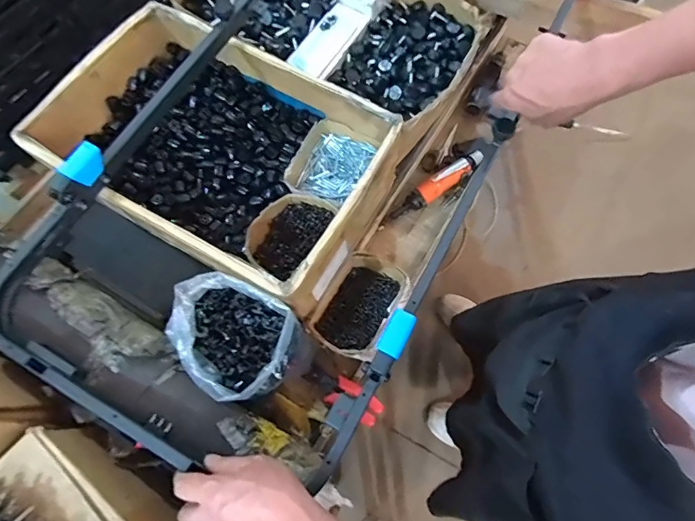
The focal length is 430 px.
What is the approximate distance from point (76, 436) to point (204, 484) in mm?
189

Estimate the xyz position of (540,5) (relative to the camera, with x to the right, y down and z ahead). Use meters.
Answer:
(0.379, -0.500, 0.803)

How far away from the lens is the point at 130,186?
0.792 meters

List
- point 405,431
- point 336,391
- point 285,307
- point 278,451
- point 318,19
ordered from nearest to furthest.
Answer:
point 278,451 < point 285,307 < point 336,391 < point 318,19 < point 405,431

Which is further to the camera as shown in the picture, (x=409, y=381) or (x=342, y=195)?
(x=409, y=381)

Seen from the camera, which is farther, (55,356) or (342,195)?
(342,195)

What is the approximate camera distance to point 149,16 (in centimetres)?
78.3

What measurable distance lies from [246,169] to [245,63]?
0.626ft

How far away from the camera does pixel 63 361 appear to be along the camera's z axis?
0.548m

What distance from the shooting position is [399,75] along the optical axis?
2.746 ft

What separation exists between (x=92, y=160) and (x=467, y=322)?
30.37 inches

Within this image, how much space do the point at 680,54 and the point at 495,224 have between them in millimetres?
1155

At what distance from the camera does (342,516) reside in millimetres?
1303

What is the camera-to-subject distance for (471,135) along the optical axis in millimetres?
927

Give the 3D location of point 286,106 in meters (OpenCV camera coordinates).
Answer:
(-0.115, -0.295, 0.817)

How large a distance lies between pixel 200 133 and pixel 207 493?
24.29 inches

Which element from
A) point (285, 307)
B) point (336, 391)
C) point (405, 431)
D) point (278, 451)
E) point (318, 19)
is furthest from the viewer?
point (405, 431)

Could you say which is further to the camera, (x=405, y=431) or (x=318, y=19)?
(x=405, y=431)

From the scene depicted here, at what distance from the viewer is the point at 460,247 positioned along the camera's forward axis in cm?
148.0

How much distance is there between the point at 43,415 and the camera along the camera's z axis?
55.5cm

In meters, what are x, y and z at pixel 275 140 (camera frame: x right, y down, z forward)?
(-0.135, -0.227, 0.812)

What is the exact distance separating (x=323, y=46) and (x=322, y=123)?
0.174m

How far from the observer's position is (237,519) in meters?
0.438
